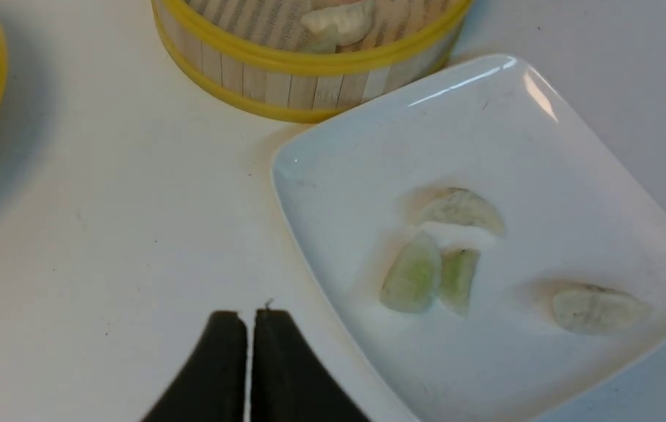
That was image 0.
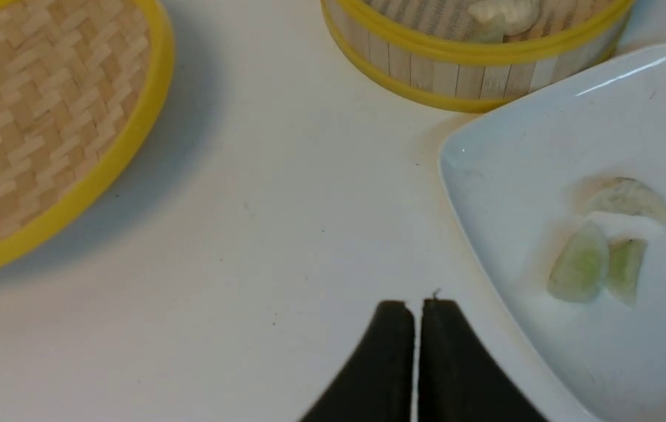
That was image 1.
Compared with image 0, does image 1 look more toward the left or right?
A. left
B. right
A.
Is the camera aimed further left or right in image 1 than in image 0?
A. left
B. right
A.
